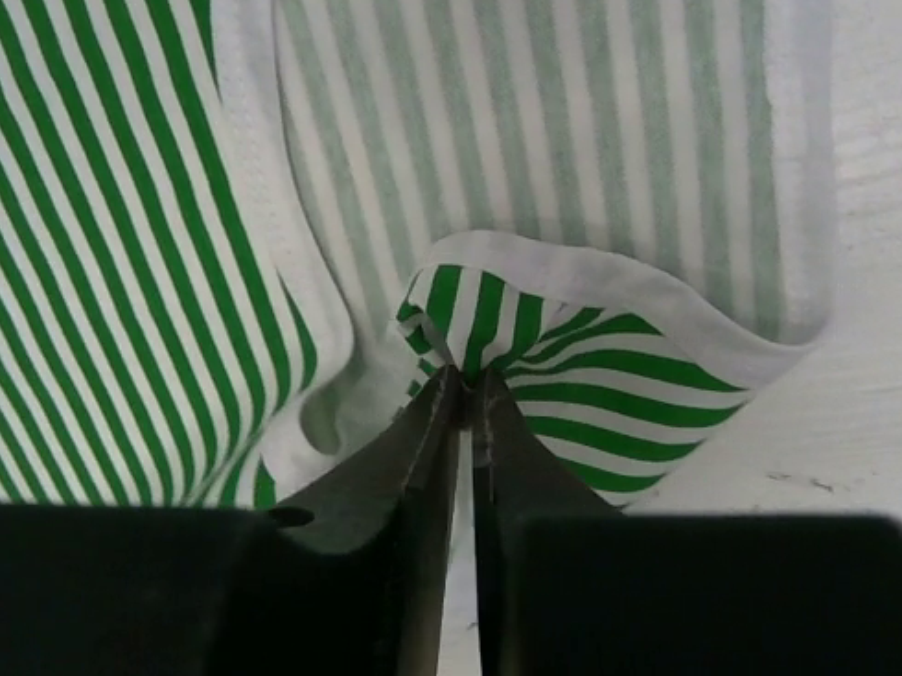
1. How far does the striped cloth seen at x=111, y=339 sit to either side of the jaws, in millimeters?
left 96 mm
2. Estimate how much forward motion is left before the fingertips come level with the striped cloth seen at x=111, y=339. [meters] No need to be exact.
~0.03 m
